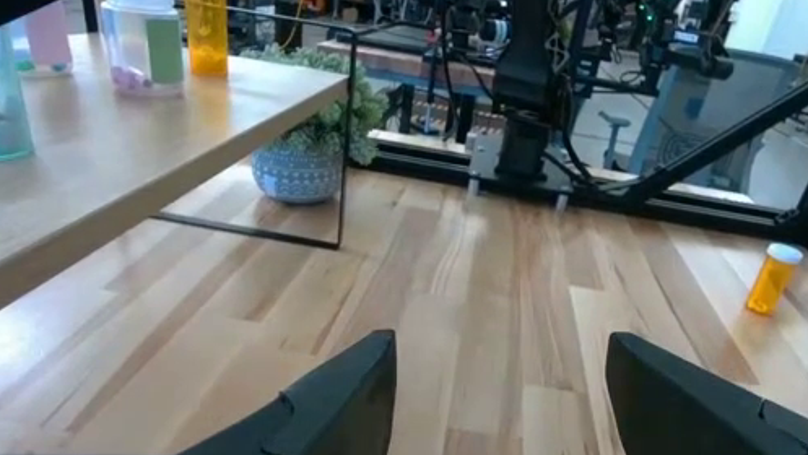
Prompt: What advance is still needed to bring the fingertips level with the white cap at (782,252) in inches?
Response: 13.2 inches

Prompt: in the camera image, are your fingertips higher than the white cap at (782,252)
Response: no

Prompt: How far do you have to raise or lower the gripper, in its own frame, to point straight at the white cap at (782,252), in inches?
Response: down by 3.5 inches

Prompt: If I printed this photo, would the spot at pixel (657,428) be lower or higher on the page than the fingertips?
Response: lower

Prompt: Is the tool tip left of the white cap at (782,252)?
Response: yes

